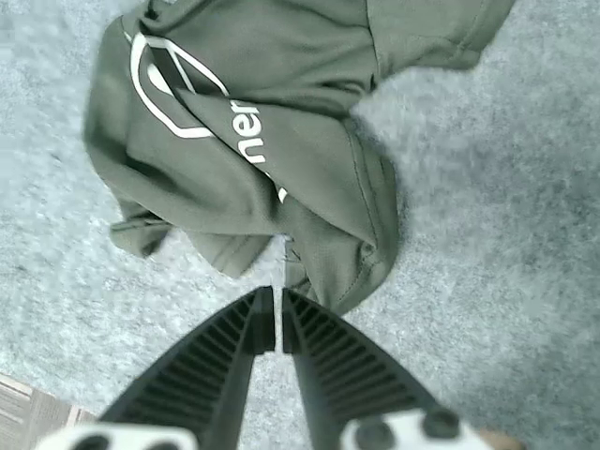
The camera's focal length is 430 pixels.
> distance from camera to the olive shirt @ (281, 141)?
Roughly 18.5 cm.
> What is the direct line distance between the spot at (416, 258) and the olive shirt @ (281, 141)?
Roughly 9.1 cm.
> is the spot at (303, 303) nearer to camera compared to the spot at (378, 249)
Yep.
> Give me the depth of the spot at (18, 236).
Roughly 23.3 cm.
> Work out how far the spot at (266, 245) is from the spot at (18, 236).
Roughly 13.7 cm.
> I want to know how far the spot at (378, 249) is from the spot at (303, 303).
Roughly 7.2 cm.
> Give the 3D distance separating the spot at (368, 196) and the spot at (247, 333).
Roughly 9.7 cm.
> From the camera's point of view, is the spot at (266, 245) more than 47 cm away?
Nope.
